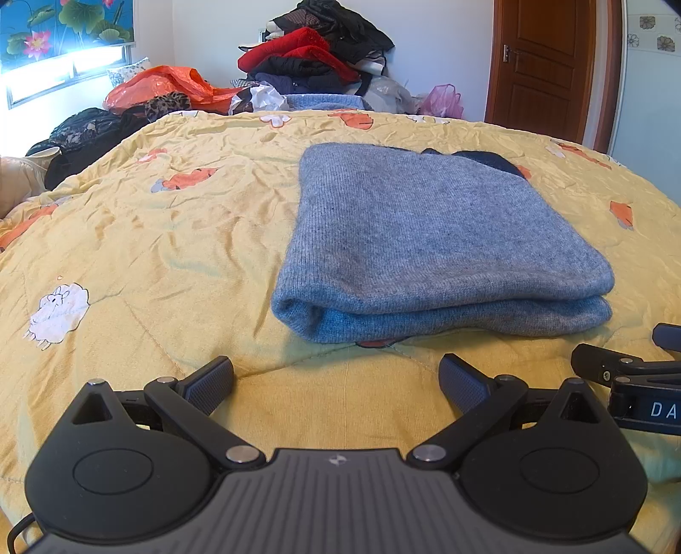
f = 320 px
Camera-to-surface at 392,540 range? (Unit: cm) Answer: Roughly 3.8 centimeters
Say whether the surface at 205,37 sits closer to the lens than the surface at 254,152 does. Return a boolean. Answer: False
Any idea how far the surface at 226,150 is from the surface at 450,36? (Unit: cm) Answer: Roughly 223.5 centimeters
If I drew a straight line from the surface at 425,322 to the surface at 520,116, how long would it be? (Unit: cm) Answer: Roughly 254.5 centimeters
Camera distance of the surface at 425,322? (Unit: cm) Answer: Roughly 15.1 centimeters
Is the surface at 520,116 farther from the camera than the surface at 226,150, or is it the other way around? Answer: The surface at 520,116
Looking at this photo, what's the depth of the surface at 450,36? (Unit: cm) Answer: Roughly 166.6 centimeters
